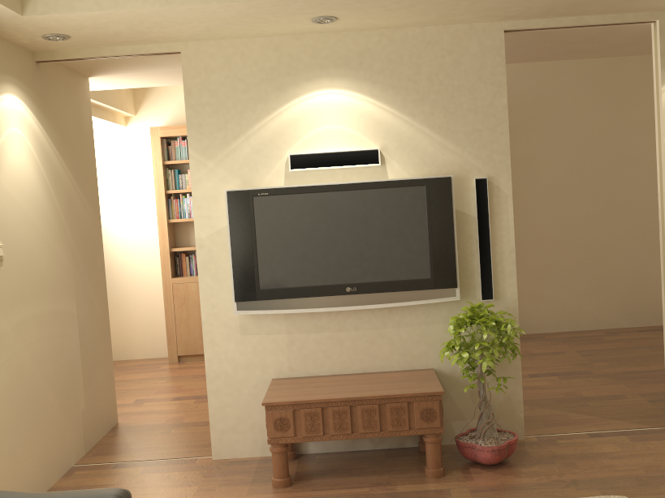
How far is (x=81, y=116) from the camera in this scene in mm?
5170

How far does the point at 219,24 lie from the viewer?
13.2 ft

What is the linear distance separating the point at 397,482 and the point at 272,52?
2.63 metres

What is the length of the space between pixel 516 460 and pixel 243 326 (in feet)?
5.98

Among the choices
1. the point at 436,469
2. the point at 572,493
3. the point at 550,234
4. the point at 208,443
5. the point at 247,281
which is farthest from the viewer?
the point at 550,234

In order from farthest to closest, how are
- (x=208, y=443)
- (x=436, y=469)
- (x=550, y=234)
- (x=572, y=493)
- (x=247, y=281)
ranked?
(x=550, y=234)
(x=208, y=443)
(x=247, y=281)
(x=436, y=469)
(x=572, y=493)

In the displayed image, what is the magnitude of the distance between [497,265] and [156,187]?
164 inches

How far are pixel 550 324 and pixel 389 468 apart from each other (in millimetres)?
4064

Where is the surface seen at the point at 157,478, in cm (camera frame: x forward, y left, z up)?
(434, 104, -137)

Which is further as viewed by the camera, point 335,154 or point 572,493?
point 335,154

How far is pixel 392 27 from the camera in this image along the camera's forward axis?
14.2ft

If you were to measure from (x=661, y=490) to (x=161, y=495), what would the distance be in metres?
2.67

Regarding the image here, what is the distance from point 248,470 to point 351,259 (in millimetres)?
1406

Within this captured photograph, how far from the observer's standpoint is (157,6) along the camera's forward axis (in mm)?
3607

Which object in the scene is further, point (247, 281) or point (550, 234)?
point (550, 234)

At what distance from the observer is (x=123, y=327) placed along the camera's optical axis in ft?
25.7

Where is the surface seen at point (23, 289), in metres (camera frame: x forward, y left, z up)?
(4.12, 1.74, -0.23)

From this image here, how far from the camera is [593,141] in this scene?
24.8 feet

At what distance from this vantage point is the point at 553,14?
4.22m

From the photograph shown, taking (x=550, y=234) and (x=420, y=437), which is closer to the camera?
(x=420, y=437)

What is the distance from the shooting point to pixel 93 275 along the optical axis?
5.22 meters

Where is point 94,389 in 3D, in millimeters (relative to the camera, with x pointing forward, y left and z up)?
(5103, 1663, -985)

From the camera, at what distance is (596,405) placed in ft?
16.7
